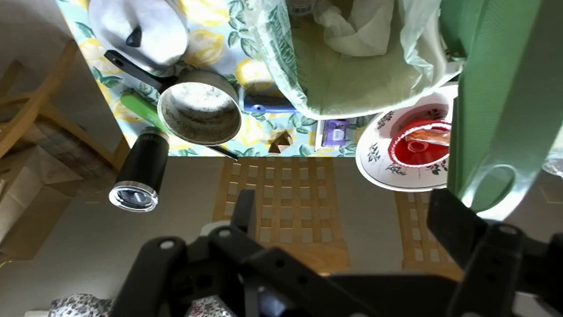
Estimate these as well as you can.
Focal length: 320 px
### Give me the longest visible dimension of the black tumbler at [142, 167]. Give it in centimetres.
18.2 centimetres

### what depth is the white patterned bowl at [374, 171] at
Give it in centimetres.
77.6 centimetres

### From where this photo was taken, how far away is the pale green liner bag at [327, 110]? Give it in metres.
0.423 metres

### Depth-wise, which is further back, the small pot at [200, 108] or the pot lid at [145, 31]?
The small pot

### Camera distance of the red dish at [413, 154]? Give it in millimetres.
742 millimetres

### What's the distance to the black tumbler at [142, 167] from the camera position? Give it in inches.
26.1 inches

